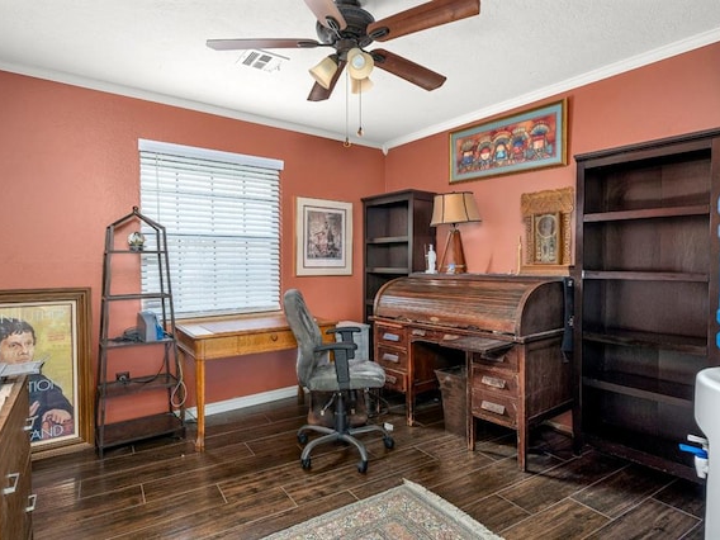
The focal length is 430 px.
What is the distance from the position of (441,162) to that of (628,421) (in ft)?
8.45

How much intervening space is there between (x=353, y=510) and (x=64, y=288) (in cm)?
240

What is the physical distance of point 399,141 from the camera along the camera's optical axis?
443 centimetres

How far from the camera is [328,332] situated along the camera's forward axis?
3324 mm

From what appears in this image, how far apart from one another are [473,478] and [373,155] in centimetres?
327

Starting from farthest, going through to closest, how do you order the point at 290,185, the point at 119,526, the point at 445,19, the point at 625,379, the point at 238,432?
the point at 290,185
the point at 238,432
the point at 625,379
the point at 119,526
the point at 445,19

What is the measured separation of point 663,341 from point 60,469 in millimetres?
3618

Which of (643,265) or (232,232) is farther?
(232,232)

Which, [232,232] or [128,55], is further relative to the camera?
[232,232]

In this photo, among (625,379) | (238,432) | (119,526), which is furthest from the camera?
(238,432)

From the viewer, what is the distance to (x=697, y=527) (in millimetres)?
1900

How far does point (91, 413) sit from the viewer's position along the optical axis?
119 inches

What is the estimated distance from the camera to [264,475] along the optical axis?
250 centimetres

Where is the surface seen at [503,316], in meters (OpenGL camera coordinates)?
(0.91, -0.29, -2.64)

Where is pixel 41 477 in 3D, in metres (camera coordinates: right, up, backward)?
(-1.85, -1.21, -2.56)

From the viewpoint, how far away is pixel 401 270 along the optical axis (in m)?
4.01

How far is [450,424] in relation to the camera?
10.1 feet

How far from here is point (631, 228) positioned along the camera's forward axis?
2660 millimetres

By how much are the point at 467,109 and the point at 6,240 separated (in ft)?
11.3

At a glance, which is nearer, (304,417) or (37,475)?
(37,475)

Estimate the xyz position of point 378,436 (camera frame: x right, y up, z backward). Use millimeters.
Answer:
(134, -1184, -3020)

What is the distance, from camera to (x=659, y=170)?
2.54 m

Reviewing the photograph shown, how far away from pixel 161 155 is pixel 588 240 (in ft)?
10.3
